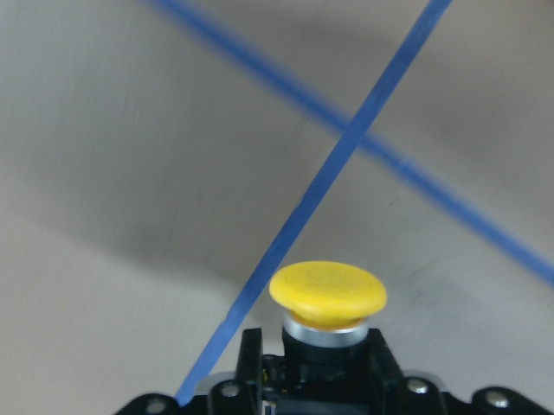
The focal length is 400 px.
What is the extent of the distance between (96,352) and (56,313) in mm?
30

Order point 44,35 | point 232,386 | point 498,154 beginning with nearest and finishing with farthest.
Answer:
point 232,386 → point 44,35 → point 498,154

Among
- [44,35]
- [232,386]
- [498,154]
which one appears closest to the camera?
[232,386]

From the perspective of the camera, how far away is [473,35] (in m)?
0.212

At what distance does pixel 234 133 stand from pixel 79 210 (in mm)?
91

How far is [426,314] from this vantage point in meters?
0.233

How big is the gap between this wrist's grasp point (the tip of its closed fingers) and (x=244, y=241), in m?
0.079

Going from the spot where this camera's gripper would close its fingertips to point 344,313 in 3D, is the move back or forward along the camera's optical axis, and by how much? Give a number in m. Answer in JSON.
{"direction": "back", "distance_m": 0.036}

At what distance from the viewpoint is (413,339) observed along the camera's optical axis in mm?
235

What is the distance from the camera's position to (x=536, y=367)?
243 millimetres

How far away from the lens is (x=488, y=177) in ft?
0.740

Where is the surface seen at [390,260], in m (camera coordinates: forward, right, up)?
(0.228, 0.063, -0.029)

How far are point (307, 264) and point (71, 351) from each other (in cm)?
15.8

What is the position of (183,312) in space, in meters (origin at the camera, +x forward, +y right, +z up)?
(0.223, -0.053, -0.058)

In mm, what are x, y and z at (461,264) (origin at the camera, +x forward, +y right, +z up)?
(231, 105, -32)

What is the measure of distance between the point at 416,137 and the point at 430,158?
0.048ft

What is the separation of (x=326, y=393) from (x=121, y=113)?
167 mm

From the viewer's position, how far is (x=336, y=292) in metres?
0.128

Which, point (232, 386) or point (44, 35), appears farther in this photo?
point (44, 35)

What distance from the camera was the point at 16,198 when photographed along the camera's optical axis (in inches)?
8.23

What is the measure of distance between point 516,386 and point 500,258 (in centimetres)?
8.2

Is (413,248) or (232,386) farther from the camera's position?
(413,248)

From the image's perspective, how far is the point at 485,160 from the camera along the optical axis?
224 mm

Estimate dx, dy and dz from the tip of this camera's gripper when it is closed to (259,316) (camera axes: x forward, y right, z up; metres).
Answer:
(0.066, -0.024, -0.003)

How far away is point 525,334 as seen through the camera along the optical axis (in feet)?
0.785

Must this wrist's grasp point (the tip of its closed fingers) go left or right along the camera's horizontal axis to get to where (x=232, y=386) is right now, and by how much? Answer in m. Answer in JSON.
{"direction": "left", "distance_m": 0.026}

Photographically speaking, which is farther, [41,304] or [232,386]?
[41,304]
